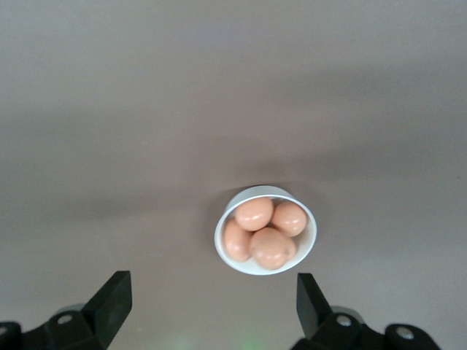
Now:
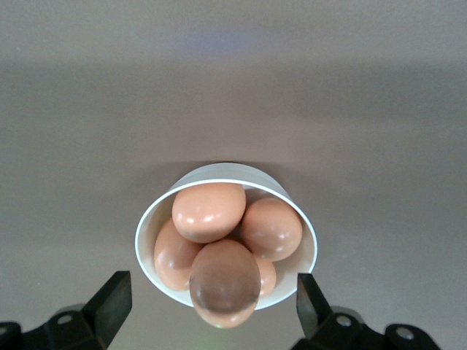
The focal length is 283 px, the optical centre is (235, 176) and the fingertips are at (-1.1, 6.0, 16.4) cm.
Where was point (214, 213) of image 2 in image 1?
[258, 214]
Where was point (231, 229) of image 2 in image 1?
[267, 221]
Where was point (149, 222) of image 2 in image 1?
[221, 226]
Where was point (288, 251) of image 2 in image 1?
[300, 229]
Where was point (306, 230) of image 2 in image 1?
[308, 217]
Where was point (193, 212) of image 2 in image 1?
[247, 215]
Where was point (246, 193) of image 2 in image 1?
[273, 201]
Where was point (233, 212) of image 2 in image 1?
[267, 212]
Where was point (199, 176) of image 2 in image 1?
[246, 196]
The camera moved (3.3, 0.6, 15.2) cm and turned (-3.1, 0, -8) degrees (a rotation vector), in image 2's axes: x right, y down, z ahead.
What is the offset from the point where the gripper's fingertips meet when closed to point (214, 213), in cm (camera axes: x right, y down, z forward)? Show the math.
Match in image 1: (258, 214)
Lens distortion: small
Corrected for the turn = (258, 214) rotated by (3.1, 0, 8) degrees = (253, 201)
Disparity in x = 253 − 214 = 39 px
Pixels from centre = 253 − 235 = 18 px
Depth = (focal length × move right − pixels from centre × move ahead) / disparity = (283 × 3.3 − 18 × 15.2) / 39 = (933.9 − 273.6) / 39 = 660.3 / 39 = 16.9 cm
Right of the camera = (x − centre x) × depth / focal length = (214 − 235) × 16.9 / 283 = -1.3 cm
Down from the camera = (y − centre y) × depth / focal length = (213 − 176) × 16.9 / 283 = 2.2 cm
From the fingertips = (right, down, depth) − fingertips = (-1.3, 2.2, 16.9) − (-1.1, 6.0, 16.4) = (-0.2, -3.8, 0.5) cm
Between the fingers? no
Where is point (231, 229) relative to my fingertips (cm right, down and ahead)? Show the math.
Match in image 1: (267, 221)
Lens distortion: small
Corrected for the turn = (267, 221) rotated by (3.1, 0, 8) degrees = (261, 209)
Disparity in x = 261 − 231 = 30 px
Pixels from centre = 261 − 235 = 26 px
Depth = (focal length × move right − pixels from centre × move ahead) / disparity = (283 × 3.3 − 26 × 15.2) / 30 = (933.9 − 395.2) / 30 = 538.7 / 30 = 18.0 cm
Right of the camera = (x − centre x) × depth / focal length = (231 − 235) × 18.0 / 283 = -0.3 cm
Down from the camera = (y − centre y) × depth / focal length = (229 − 176) × 18.0 / 283 = 3.4 cm
From the fingertips = (right, down, depth) − fingertips = (-0.3, 3.4, 18.0) − (-1.1, 6.0, 16.4) = (0.8, -2.6, 1.6) cm
Between the fingers? no
